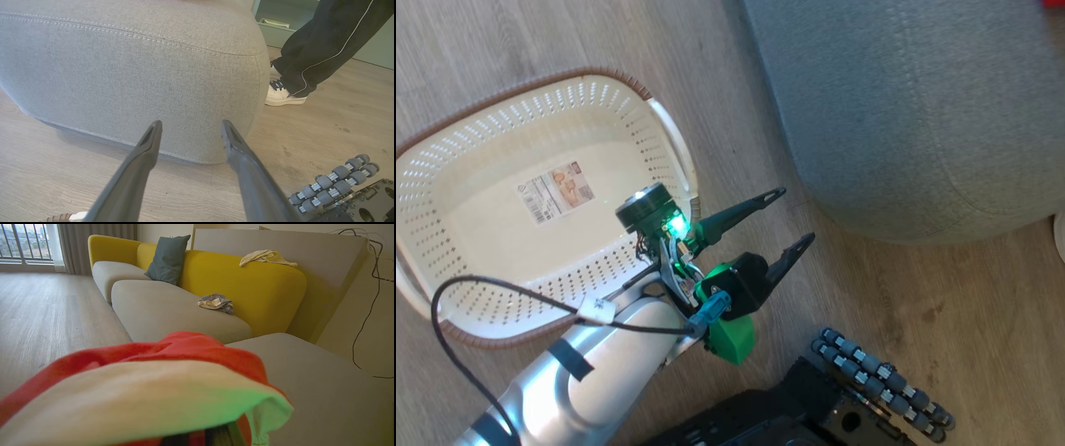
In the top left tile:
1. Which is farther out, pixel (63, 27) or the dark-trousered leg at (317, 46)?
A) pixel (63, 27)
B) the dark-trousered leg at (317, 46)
B
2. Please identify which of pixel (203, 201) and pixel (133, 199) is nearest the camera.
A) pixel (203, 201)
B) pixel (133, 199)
B
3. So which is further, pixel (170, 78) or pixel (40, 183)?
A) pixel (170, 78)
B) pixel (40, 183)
B
